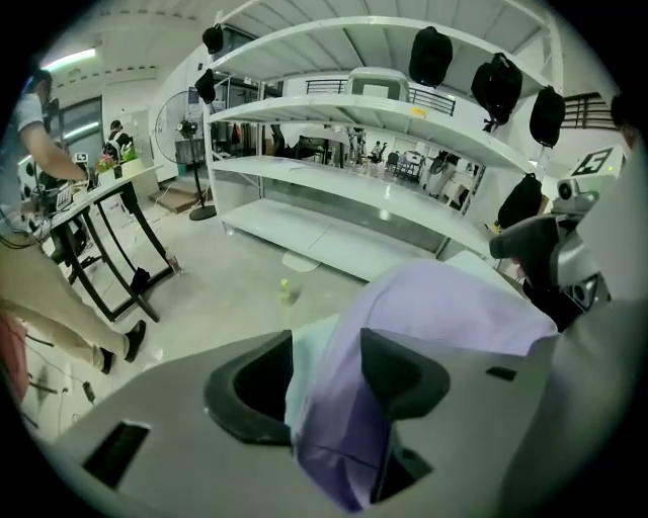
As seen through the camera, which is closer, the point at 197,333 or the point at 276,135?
the point at 197,333

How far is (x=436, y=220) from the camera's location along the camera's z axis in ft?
1.98

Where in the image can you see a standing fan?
(186, 133)

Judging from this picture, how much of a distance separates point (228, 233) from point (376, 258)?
1364mm

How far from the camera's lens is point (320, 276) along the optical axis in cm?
107.0

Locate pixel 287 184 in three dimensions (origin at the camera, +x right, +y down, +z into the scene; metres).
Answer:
(-0.406, -0.790, 1.509)

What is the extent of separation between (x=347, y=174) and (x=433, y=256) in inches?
39.12

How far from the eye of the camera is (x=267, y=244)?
1.27m

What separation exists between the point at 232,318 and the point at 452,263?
3.219 feet

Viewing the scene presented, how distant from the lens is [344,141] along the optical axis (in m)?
1.64

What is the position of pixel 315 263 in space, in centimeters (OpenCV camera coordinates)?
(-7.3, 3.9, 114.9)

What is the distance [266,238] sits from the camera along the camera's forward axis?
1.11 m

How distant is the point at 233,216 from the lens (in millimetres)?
1263

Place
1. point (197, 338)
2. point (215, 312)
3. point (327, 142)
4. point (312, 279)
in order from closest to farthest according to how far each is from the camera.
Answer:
point (197, 338)
point (215, 312)
point (312, 279)
point (327, 142)

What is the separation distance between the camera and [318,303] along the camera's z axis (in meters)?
0.91

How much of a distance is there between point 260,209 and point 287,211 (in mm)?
267

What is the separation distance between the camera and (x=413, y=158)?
13.800 ft

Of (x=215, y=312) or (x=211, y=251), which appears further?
(x=211, y=251)

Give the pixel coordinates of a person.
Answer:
(51, 303)

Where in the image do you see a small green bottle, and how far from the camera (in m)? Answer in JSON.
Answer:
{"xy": [286, 292], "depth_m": 0.790}
